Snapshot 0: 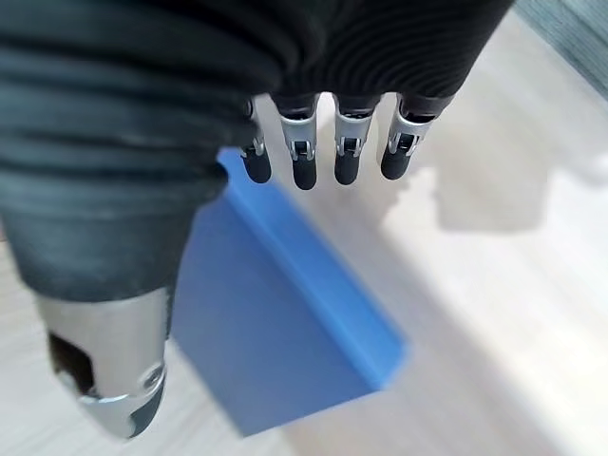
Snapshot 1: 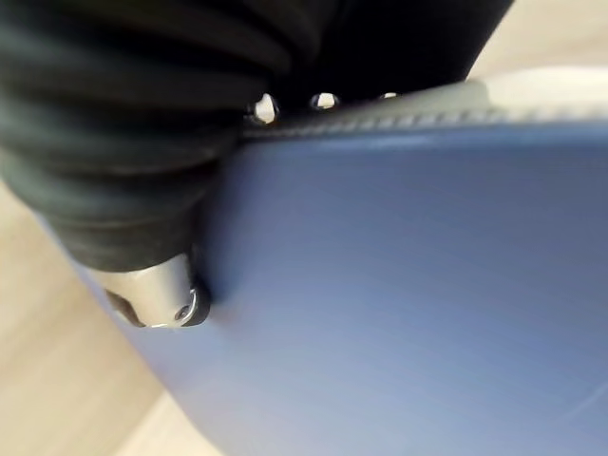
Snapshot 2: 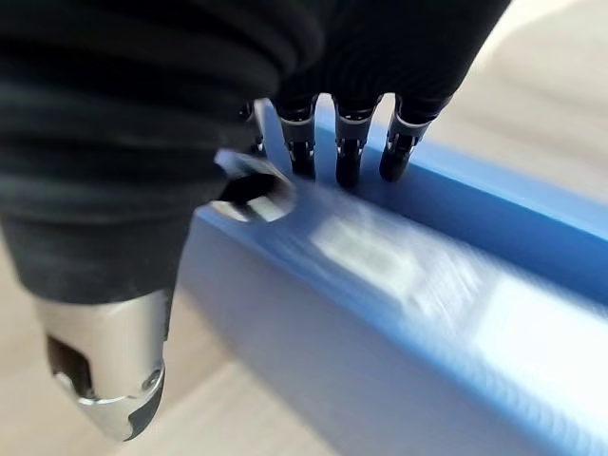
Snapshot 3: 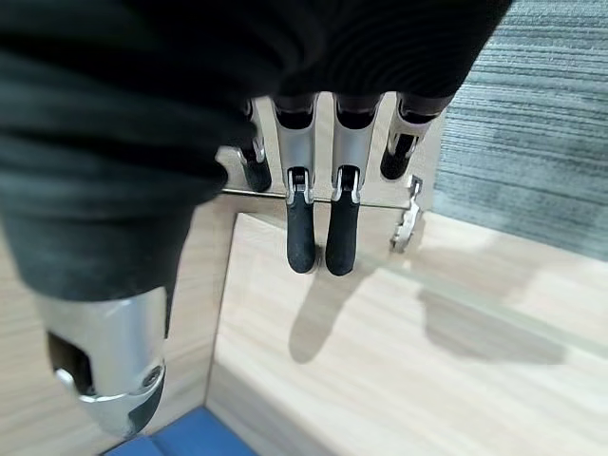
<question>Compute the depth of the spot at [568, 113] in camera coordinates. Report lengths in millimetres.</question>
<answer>452</answer>
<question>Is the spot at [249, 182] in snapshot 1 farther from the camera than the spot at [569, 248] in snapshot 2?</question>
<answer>No</answer>
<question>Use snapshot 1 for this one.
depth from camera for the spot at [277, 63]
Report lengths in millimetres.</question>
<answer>62</answer>
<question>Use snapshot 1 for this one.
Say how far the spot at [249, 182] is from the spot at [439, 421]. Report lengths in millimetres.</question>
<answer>98</answer>
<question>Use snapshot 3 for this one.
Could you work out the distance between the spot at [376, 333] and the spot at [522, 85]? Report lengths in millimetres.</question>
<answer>534</answer>
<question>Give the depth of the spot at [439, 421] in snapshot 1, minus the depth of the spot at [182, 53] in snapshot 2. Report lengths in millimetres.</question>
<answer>62</answer>
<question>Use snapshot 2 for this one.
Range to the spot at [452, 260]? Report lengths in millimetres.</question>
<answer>134</answer>
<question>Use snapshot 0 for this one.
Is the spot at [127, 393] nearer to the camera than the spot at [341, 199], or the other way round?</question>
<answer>spot at [127, 393]</answer>
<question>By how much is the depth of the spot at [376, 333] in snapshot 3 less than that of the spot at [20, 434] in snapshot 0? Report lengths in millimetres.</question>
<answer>33</answer>
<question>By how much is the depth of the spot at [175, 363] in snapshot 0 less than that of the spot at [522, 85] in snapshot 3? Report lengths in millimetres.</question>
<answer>187</answer>
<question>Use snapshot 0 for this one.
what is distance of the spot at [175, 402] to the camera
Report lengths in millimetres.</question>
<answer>280</answer>
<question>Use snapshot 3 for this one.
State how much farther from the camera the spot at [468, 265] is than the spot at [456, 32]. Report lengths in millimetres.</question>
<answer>497</answer>
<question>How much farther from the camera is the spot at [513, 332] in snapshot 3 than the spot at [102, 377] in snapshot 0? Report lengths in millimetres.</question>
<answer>81</answer>
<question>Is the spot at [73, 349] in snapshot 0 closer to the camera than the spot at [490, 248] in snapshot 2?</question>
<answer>Yes</answer>
